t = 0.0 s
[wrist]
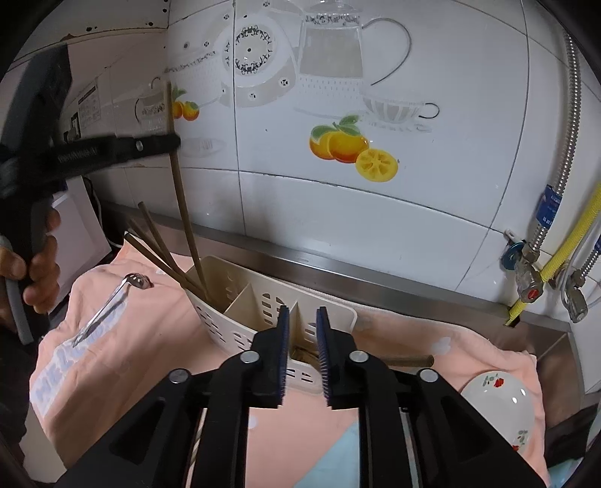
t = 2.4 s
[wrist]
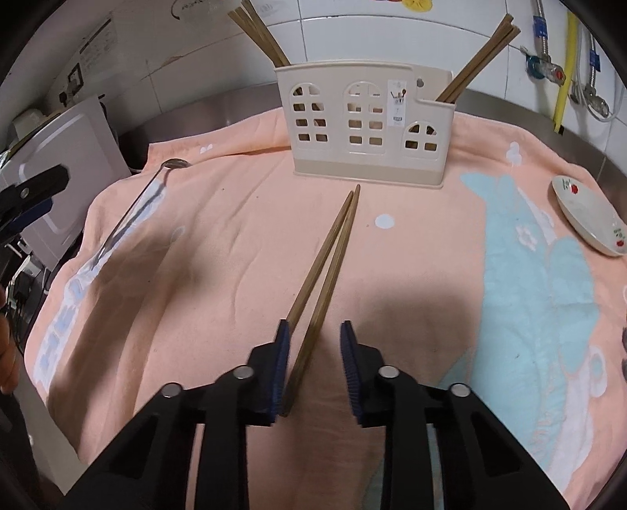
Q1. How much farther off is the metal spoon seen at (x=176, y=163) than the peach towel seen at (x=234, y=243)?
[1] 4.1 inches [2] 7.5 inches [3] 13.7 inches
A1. 1

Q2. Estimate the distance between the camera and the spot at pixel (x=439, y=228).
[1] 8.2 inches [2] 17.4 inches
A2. 1

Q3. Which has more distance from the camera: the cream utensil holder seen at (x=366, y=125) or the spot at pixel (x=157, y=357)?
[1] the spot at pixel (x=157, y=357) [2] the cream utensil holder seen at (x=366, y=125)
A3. 2

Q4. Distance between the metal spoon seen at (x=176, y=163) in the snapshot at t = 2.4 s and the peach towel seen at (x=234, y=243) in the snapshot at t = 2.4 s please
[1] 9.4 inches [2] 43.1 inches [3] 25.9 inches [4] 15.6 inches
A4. 1

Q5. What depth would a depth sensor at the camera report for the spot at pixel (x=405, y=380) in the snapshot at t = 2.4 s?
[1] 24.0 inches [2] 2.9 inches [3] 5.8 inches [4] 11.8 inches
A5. 2

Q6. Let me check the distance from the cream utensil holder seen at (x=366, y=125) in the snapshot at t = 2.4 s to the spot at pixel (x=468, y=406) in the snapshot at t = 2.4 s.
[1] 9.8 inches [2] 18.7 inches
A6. 1

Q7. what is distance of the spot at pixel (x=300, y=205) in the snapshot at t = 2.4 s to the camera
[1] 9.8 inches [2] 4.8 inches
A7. 1

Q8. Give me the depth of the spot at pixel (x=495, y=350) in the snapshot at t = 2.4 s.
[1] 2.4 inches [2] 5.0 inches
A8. 2

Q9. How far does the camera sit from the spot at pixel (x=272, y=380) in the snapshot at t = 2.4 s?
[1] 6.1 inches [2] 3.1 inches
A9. 2

